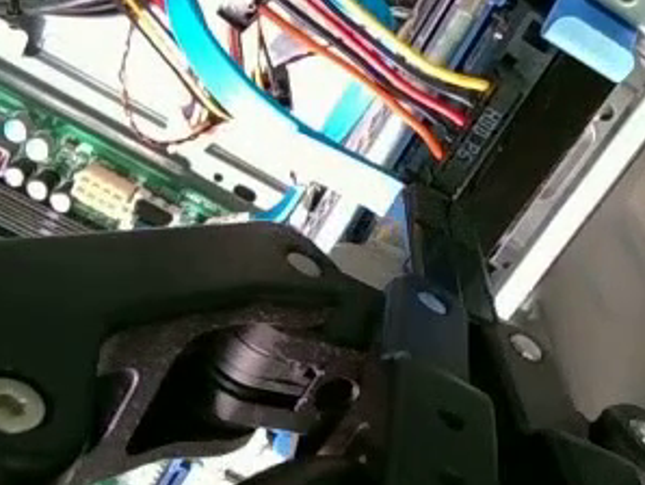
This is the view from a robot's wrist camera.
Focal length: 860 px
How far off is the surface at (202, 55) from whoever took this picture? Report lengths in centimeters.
Close to 16.0 cm.
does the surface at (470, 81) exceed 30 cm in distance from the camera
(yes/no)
No.
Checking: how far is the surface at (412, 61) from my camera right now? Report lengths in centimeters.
Its depth is about 15.9 cm.
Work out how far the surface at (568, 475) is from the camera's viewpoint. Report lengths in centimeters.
It's about 9.2 cm away.
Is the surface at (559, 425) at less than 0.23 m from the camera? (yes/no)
Yes.
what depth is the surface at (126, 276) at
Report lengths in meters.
About 0.094 m from the camera.
